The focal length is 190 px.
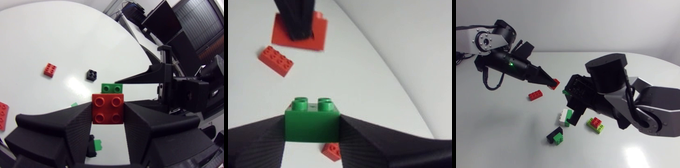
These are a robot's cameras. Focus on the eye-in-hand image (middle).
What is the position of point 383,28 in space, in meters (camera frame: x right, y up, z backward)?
(0.172, 0.212, -0.689)

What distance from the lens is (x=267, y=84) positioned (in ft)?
1.041

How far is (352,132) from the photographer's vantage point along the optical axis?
3.13 inches

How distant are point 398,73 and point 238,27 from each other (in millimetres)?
570

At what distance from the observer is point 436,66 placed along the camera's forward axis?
0.600m

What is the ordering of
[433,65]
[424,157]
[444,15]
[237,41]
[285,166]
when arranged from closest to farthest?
1. [424,157]
2. [285,166]
3. [237,41]
4. [444,15]
5. [433,65]

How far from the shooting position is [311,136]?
0.107 metres

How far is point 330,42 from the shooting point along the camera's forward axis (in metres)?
0.537

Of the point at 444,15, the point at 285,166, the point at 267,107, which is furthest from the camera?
the point at 444,15

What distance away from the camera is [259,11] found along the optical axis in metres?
0.417

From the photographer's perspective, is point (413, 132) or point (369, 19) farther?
point (369, 19)

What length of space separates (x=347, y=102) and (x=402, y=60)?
0.353 meters

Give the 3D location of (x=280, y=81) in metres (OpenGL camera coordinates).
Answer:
(-0.111, 0.004, -0.340)

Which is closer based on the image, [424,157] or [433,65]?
[424,157]

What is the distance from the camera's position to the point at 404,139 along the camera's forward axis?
2.25 inches

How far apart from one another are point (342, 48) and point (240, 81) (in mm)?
341

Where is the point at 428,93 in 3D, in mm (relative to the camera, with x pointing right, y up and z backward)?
(328, -37, -635)

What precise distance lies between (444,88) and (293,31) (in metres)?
0.642

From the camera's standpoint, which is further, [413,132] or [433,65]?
[433,65]

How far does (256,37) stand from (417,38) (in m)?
0.530

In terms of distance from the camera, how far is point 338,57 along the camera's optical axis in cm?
51.4

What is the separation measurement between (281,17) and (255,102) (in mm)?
223

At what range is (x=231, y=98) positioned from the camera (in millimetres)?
256
